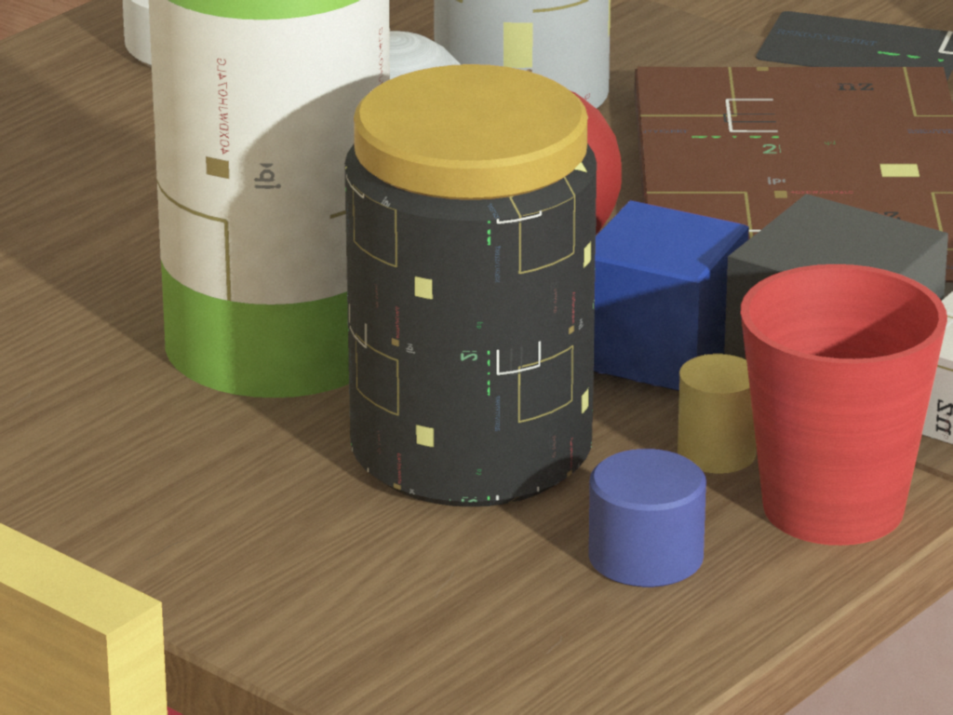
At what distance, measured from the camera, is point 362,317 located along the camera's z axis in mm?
1323

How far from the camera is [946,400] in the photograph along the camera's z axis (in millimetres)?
1368

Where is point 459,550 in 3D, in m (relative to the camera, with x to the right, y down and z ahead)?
(-0.006, 0.068, 1.318)

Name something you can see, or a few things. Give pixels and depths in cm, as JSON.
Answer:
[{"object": "block", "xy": [661, 291], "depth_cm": 139.2}, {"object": "jar", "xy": [471, 284], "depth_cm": 129.2}]

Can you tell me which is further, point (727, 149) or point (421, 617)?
point (727, 149)

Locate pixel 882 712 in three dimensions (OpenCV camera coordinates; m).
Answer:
(0.259, 0.226, 2.393)

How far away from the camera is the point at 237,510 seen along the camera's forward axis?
134.2 cm

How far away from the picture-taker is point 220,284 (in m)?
1.393

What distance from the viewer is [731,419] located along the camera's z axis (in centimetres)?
135.3

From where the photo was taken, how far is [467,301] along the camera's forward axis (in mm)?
1296

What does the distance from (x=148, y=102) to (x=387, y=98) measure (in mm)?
336

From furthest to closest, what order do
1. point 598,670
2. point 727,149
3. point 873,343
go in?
point 727,149 > point 873,343 > point 598,670

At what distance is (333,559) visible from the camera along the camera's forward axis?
4.308ft

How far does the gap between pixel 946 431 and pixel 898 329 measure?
0.061m

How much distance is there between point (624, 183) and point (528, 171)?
0.930 feet

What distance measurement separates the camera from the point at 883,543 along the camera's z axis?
132.2cm

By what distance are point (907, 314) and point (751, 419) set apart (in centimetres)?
7.3
